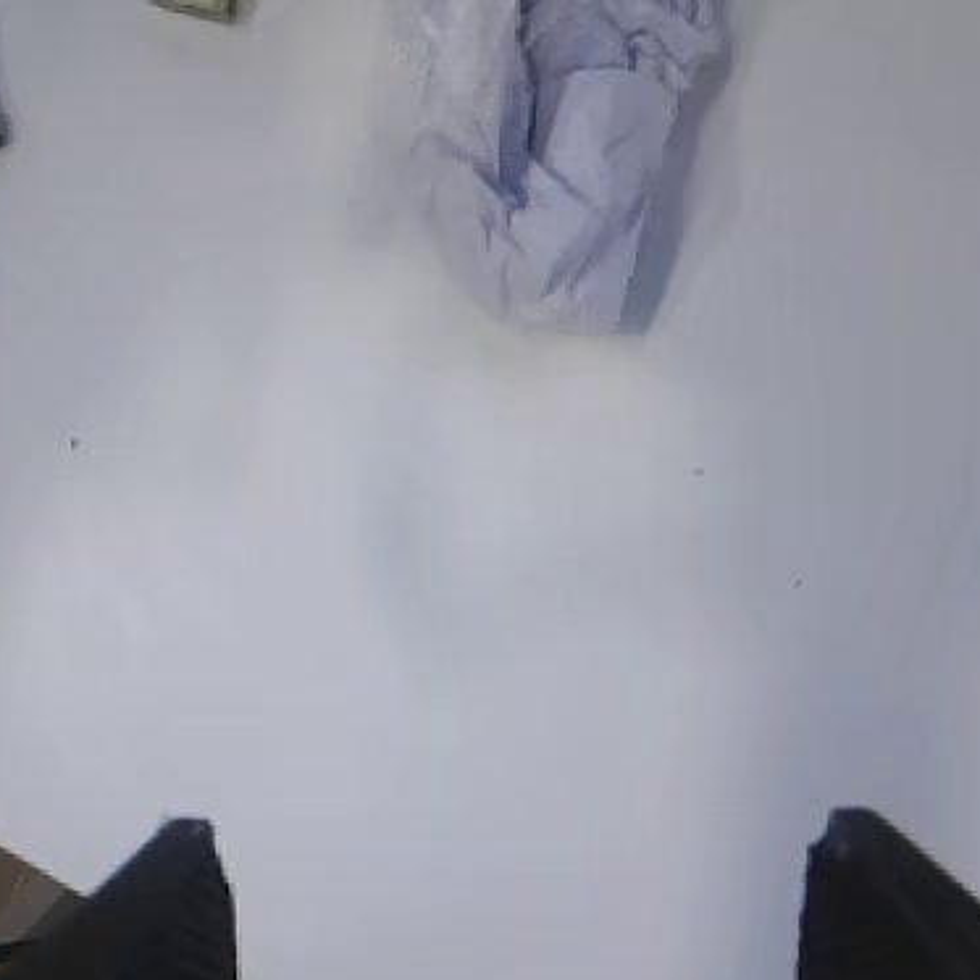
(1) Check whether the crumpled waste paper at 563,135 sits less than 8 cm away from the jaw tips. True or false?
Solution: false
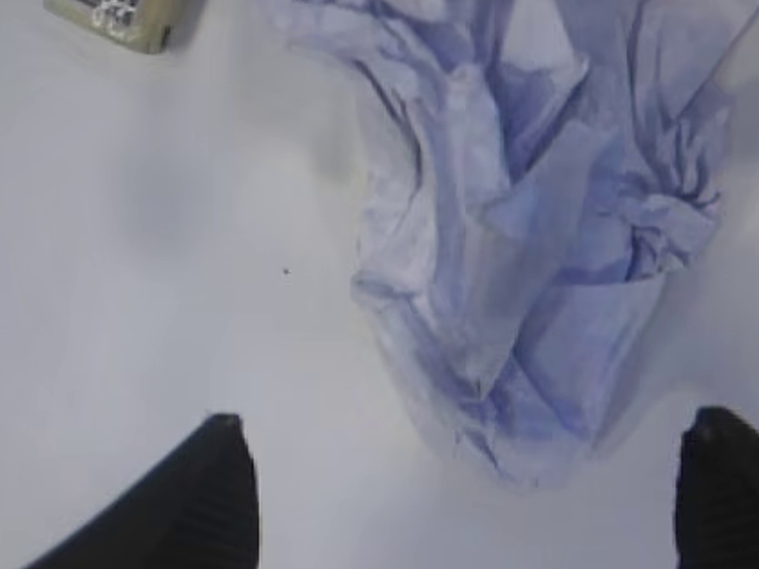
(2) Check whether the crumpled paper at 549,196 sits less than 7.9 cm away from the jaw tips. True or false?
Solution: true
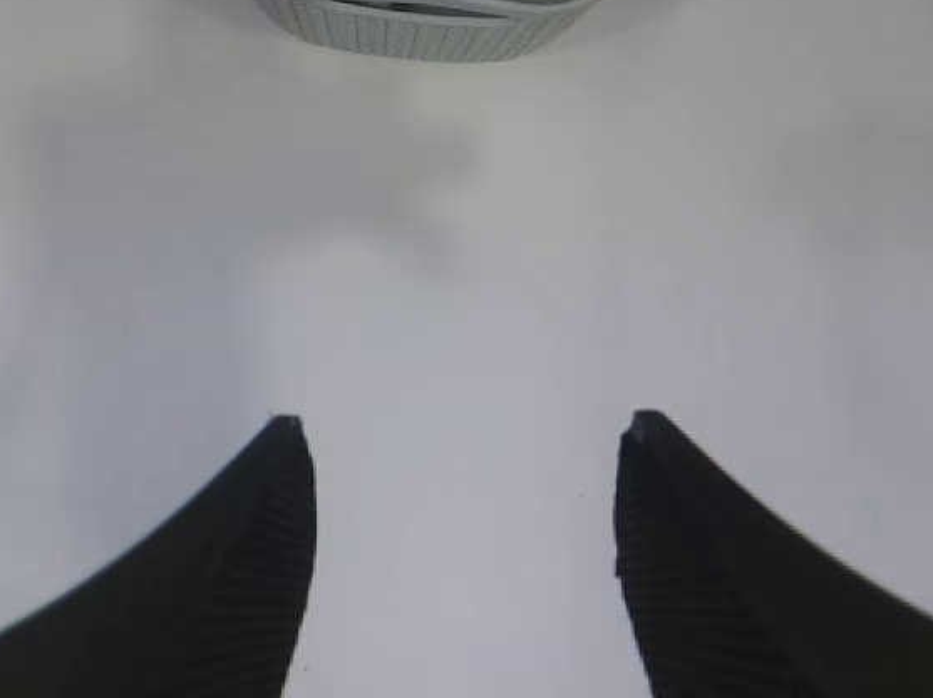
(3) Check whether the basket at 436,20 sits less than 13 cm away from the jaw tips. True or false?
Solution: false
